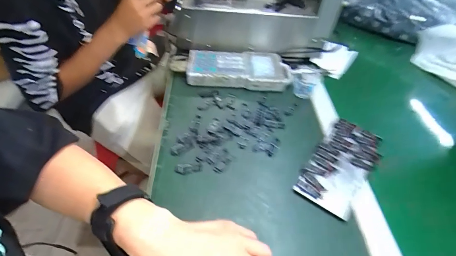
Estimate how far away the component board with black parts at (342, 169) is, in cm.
43.3
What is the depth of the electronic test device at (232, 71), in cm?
57.5
